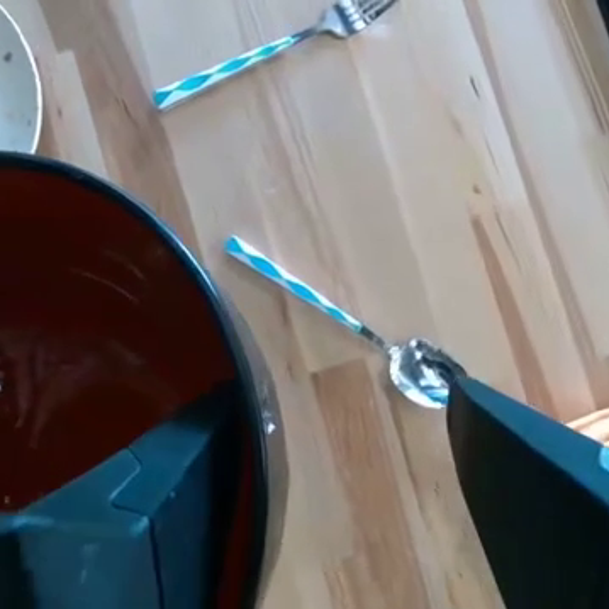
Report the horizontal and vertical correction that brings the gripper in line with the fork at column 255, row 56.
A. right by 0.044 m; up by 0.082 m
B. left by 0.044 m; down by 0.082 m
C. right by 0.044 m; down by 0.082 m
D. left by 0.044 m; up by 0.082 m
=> D
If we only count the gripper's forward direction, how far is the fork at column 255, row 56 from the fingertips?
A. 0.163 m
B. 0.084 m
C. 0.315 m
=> C
